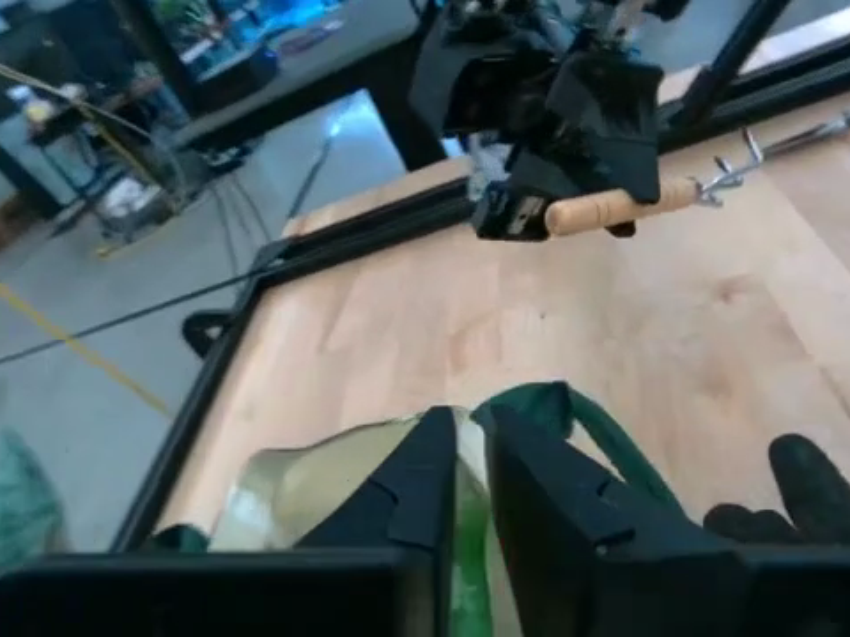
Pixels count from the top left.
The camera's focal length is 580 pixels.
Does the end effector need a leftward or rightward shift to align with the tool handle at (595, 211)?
right

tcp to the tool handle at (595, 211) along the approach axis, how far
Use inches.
6.4 in

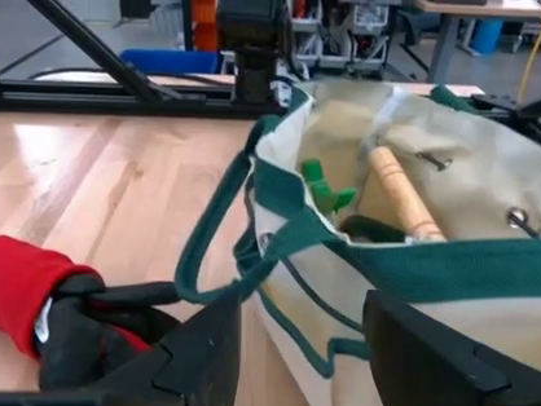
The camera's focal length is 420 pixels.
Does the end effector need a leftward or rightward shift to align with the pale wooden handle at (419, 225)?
right

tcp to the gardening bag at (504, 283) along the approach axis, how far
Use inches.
1.2 in

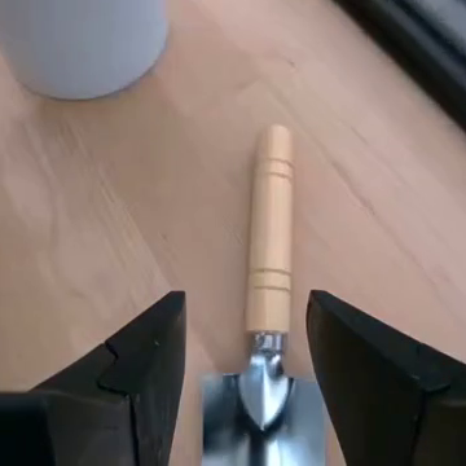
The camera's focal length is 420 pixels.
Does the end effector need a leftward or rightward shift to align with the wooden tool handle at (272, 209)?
right

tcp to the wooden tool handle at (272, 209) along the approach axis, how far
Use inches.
3.1 in

